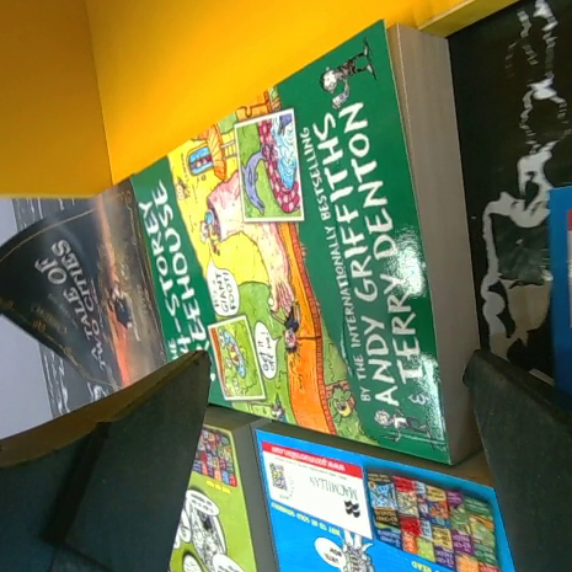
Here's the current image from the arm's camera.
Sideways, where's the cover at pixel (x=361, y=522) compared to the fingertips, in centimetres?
0.8 to the right
